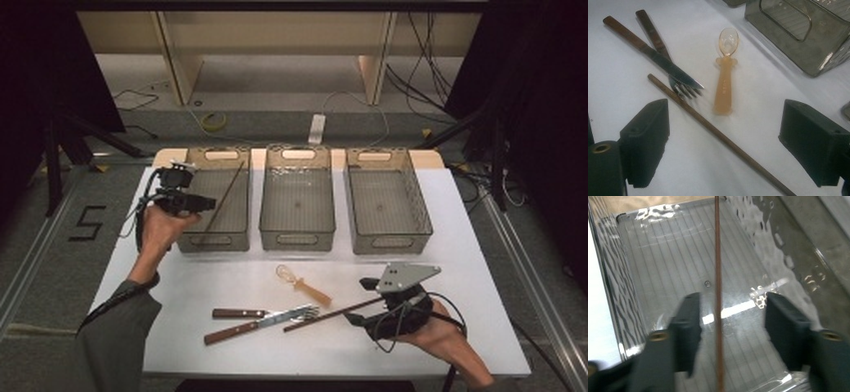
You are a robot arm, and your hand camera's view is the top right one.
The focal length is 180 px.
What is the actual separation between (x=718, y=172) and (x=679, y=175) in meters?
0.035

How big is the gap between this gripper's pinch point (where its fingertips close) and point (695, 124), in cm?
8.1

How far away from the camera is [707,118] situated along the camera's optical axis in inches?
7.48

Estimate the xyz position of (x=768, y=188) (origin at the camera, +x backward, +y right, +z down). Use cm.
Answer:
(-15.7, 4.3, 7.9)

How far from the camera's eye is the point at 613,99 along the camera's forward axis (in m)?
0.197

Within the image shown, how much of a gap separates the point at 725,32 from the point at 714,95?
0.117m

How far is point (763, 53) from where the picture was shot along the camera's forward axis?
0.248 metres

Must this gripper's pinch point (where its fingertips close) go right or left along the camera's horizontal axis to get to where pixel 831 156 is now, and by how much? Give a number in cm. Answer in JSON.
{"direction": "right", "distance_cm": 4.0}

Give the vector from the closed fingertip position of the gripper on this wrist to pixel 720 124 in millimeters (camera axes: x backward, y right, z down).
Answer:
(-75, -1, 21)

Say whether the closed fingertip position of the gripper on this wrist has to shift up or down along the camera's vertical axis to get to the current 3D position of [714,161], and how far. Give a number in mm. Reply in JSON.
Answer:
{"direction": "down", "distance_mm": 53}

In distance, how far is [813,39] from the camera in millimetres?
198

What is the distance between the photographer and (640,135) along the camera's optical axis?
0.064 m

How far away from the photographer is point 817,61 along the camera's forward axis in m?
0.207

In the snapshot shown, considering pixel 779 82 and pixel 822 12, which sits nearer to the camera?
pixel 822 12

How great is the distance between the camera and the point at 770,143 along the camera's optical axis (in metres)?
0.179

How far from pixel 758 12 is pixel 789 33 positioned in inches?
2.44

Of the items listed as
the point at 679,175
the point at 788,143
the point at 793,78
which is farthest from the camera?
the point at 793,78

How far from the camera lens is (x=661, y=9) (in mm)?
297

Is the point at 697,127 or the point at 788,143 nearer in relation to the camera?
the point at 788,143

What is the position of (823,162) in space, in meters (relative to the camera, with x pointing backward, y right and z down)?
(-0.071, 0.041, 0.025)

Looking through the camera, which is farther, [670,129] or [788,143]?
[670,129]

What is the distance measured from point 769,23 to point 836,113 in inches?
5.52

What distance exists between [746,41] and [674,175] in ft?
0.655

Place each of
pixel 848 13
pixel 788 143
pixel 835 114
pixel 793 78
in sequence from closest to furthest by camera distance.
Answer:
pixel 788 143 < pixel 835 114 < pixel 793 78 < pixel 848 13

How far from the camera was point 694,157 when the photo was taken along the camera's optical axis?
0.167 metres

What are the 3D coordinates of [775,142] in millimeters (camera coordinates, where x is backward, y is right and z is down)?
(-180, 55, 44)

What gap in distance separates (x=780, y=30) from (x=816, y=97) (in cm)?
9.5
